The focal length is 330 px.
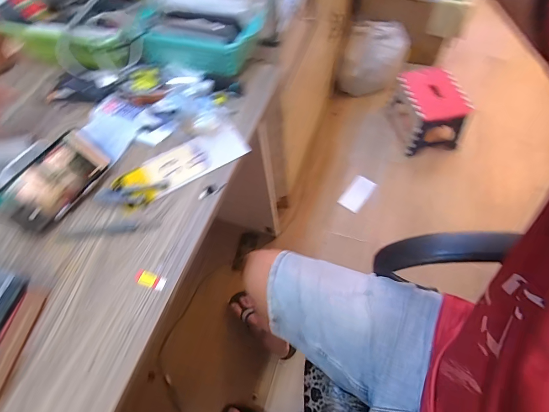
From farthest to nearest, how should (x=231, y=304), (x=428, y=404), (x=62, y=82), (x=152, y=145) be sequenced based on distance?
(x=231, y=304) > (x=62, y=82) > (x=152, y=145) > (x=428, y=404)

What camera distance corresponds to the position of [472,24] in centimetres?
138.7

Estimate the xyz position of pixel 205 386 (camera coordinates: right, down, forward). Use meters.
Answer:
(-0.225, 0.589, 1.064)

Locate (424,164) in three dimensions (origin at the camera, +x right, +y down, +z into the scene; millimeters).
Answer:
(640, -177, 1393)

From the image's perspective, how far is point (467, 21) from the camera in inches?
54.66

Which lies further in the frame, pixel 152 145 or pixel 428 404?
pixel 152 145

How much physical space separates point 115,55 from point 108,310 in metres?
0.454

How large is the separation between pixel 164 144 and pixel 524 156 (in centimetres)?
138.8

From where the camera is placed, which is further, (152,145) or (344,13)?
(344,13)

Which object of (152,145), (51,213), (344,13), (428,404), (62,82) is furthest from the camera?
(344,13)

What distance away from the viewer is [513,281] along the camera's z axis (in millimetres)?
323

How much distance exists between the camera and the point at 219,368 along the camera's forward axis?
1102 mm

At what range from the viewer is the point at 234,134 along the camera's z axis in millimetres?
540

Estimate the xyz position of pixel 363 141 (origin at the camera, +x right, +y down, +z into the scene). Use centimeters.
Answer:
(39.3, -28.4, 143.2)

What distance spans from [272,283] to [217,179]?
233 millimetres

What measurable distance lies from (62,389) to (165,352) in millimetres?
757

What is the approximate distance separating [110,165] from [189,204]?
0.150 meters

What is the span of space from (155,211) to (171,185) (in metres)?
0.050

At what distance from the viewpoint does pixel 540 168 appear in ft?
4.152

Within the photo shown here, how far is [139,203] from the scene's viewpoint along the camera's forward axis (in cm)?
49.7

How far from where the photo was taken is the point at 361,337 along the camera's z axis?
0.539m

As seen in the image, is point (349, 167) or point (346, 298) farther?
point (349, 167)

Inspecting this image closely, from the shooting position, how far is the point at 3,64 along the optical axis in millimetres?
691
